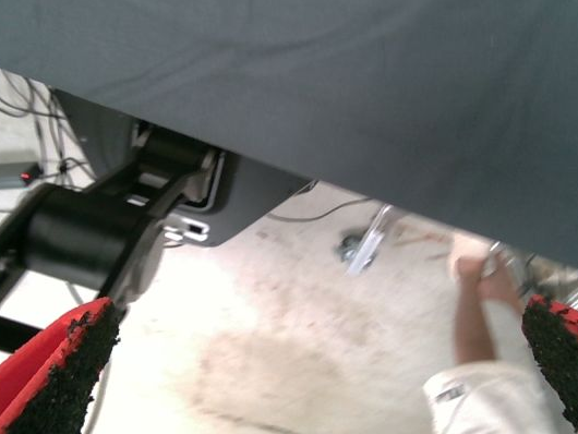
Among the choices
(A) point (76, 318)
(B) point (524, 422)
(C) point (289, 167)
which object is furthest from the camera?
(B) point (524, 422)

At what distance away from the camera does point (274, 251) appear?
154.8 cm

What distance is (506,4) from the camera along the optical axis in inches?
7.76

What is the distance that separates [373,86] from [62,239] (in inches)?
17.61

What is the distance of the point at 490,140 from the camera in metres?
0.238

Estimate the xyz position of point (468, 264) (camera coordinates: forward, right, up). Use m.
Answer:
(1.361, 0.581, -0.153)

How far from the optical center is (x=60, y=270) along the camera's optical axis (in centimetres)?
53.5

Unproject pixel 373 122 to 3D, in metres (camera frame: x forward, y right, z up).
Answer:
(0.242, 0.049, 0.055)

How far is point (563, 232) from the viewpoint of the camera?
0.267 metres

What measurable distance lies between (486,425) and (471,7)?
0.849 meters

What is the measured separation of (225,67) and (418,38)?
105mm

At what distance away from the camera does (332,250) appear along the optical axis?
1520mm

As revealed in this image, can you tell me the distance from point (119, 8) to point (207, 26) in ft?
0.164

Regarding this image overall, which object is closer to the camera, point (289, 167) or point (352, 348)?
point (289, 167)

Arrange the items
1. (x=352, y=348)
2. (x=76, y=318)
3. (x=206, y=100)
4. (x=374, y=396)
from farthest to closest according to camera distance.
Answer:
1. (x=374, y=396)
2. (x=352, y=348)
3. (x=206, y=100)
4. (x=76, y=318)

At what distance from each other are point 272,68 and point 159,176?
0.662 m

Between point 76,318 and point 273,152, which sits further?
point 273,152

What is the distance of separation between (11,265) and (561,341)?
56.6cm

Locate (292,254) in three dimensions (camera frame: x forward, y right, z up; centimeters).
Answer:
(155.0, 1.4, -13.7)

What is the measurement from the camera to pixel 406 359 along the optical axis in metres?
1.809

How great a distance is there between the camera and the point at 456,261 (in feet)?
4.560

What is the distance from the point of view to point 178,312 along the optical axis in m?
1.767

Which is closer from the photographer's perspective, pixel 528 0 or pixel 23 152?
pixel 528 0
